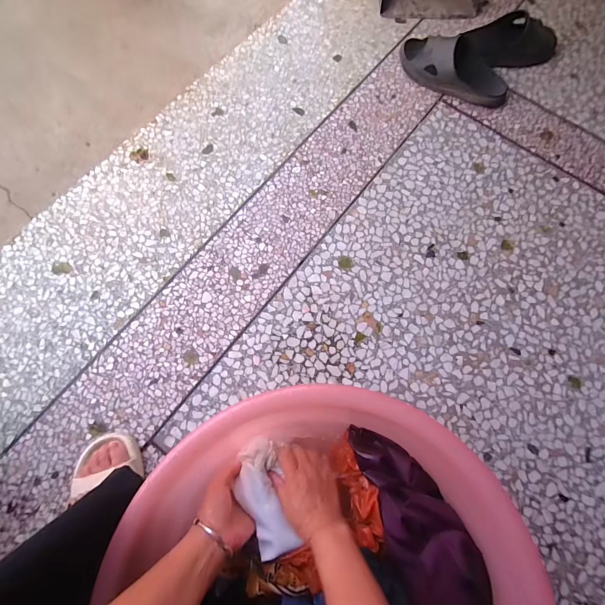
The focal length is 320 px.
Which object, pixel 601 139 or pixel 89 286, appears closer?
pixel 89 286

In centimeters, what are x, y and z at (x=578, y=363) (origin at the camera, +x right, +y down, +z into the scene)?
(52.6, 11.7, 60.1)

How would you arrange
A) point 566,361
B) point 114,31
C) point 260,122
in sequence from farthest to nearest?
point 114,31 → point 260,122 → point 566,361

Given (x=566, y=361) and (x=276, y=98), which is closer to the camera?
(x=566, y=361)

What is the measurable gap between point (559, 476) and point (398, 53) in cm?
100.0

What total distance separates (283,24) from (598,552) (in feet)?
4.267

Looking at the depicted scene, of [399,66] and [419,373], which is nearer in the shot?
[419,373]

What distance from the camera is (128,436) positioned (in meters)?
0.538

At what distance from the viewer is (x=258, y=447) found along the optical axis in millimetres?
483

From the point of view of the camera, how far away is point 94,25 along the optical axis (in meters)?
0.857

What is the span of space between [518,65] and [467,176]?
15.10 inches

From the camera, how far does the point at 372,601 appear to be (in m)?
0.317

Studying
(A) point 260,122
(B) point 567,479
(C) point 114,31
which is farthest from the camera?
(C) point 114,31

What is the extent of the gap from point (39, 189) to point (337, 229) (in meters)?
0.674

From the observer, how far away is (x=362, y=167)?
0.714 metres

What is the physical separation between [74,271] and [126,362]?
0.725 ft

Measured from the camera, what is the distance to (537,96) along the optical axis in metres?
0.795

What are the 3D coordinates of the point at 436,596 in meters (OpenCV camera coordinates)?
(0.166, 0.364, 0.391)

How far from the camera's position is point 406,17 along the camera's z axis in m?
0.865

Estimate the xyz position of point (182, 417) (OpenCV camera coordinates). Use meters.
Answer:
(-0.210, 0.201, 0.553)

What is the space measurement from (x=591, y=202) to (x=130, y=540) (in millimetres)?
1034

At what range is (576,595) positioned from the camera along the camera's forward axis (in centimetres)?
49.6

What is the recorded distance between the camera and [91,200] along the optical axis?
0.673 m
